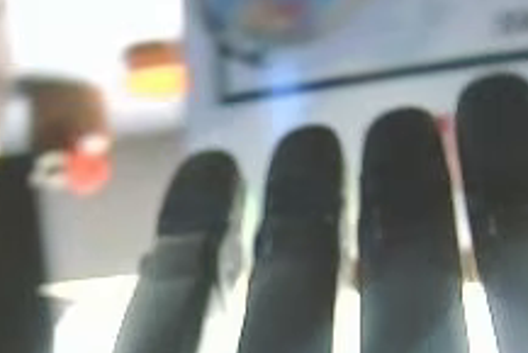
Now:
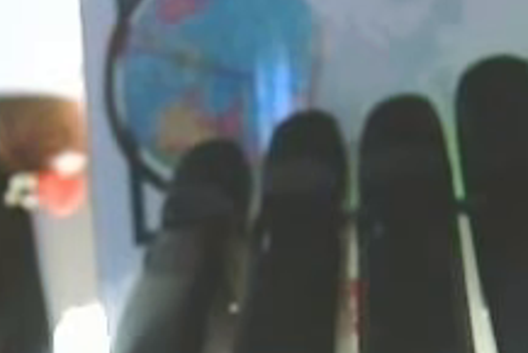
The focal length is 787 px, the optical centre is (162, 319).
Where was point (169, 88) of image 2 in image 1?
out of view
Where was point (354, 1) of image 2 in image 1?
out of view
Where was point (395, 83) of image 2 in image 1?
out of view
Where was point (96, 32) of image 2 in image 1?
out of view
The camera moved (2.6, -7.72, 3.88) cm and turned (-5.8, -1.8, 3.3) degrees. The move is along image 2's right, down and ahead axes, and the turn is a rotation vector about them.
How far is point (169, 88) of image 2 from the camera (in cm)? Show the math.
Same point in image 1: out of view, so can't triangulate
Estimated depth: about 20.3 cm
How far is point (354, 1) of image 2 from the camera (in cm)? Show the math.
Same point in image 1: out of view, so can't triangulate
Estimated depth: about 18.8 cm
